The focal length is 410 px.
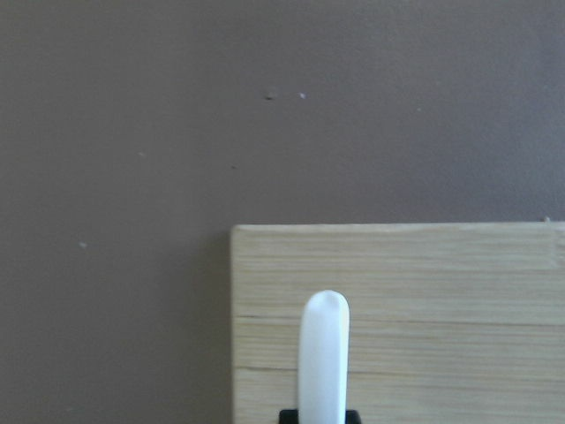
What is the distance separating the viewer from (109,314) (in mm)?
212

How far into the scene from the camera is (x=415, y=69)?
194mm

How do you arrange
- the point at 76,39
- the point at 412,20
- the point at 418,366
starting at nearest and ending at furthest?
the point at 418,366
the point at 412,20
the point at 76,39

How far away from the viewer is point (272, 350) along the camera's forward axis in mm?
182

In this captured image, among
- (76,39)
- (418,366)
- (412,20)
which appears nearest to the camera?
(418,366)

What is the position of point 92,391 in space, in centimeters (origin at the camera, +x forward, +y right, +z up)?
(21.2, -10.0, -9.4)

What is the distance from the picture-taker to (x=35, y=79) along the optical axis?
0.726 feet

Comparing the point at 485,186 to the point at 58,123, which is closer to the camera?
the point at 485,186

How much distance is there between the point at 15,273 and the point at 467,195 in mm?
236

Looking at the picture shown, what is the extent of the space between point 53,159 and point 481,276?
21.9 centimetres

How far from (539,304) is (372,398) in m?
0.080

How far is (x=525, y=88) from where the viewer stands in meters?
0.187

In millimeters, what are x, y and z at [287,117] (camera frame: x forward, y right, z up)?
(202, 2, 46)

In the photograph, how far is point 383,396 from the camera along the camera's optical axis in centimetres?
17.5

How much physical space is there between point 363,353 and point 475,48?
5.88 inches

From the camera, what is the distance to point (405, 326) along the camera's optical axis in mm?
175

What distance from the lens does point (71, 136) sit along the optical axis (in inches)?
8.57

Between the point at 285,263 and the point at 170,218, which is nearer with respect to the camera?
the point at 285,263

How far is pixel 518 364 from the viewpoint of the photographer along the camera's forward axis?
169mm

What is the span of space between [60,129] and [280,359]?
0.165 meters

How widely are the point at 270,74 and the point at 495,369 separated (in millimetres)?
168

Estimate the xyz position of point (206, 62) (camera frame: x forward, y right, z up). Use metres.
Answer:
(0.208, -0.040, 0.076)

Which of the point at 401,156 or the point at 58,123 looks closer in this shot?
the point at 401,156
